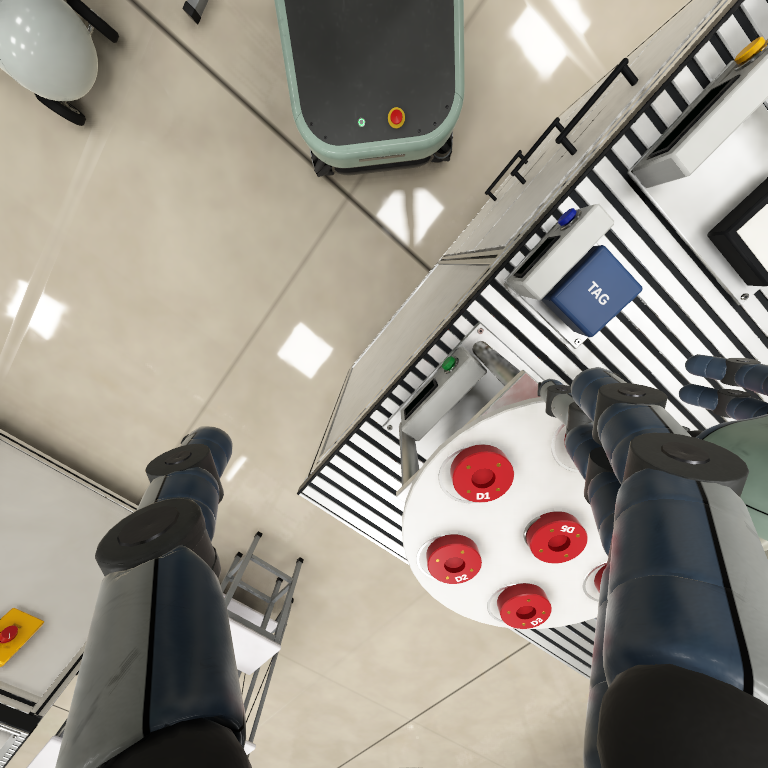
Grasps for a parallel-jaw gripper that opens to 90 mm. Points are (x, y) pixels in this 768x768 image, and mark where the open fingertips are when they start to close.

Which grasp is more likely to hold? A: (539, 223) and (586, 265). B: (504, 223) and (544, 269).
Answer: A

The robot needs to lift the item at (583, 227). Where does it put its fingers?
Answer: [[542, 227], [573, 272]]

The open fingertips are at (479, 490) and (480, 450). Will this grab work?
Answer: No

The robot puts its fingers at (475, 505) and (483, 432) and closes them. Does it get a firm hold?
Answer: Yes

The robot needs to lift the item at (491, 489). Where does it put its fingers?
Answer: [[441, 484], [519, 455]]

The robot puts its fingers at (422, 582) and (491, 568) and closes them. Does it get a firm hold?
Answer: No

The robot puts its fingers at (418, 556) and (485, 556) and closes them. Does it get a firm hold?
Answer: Yes

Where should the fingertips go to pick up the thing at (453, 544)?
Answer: [[416, 561], [488, 549]]

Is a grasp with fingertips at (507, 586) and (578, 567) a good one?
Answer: No

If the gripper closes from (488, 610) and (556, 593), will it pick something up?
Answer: Yes

